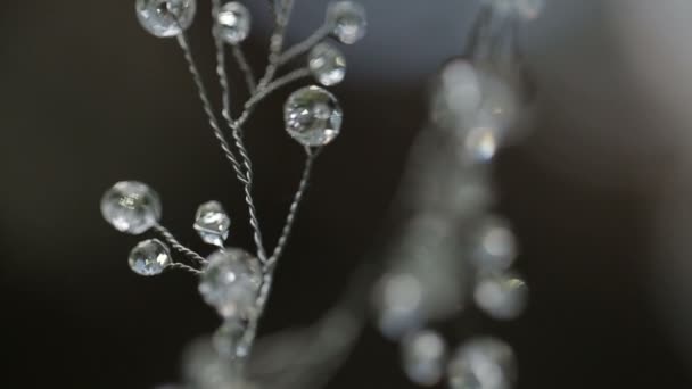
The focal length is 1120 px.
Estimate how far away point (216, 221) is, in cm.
13.6
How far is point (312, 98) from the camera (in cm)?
13.4
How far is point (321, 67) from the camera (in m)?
0.142
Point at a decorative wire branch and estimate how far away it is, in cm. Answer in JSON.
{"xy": [294, 208], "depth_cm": 13.5}
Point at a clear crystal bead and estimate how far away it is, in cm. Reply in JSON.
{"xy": [231, 282], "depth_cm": 12.8}
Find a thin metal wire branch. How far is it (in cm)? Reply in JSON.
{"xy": [208, 107], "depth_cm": 13.5}
